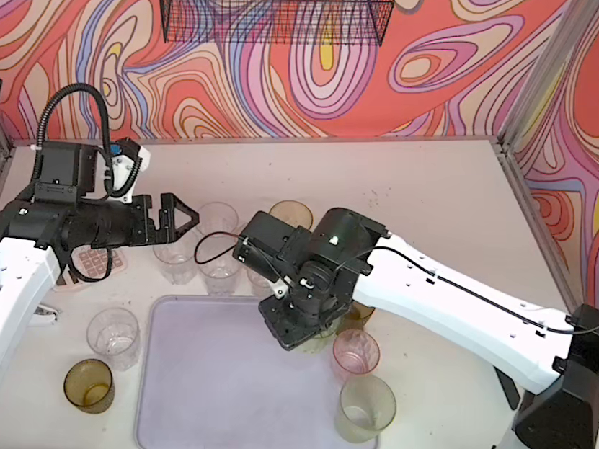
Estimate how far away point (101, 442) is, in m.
0.822
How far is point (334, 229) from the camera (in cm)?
52.4
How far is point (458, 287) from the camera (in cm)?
47.8
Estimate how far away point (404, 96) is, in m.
1.186
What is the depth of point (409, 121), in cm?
124.5
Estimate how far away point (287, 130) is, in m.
1.264
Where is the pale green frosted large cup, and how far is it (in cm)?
(366, 405), 83.7 cm
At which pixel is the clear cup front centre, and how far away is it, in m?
(243, 416), 0.841 m
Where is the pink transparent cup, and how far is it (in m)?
(357, 351), 0.891 m
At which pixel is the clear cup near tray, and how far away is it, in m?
(114, 333), 0.916 m
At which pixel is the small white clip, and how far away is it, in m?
(46, 316), 0.935 m
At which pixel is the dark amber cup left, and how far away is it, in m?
(89, 385), 0.857 m
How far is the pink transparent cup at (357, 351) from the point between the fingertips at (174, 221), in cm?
38.6
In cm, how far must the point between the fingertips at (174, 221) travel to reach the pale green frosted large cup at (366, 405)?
42.2
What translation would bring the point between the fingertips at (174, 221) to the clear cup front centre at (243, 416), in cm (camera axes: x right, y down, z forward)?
10.4, 31.3, 5.6
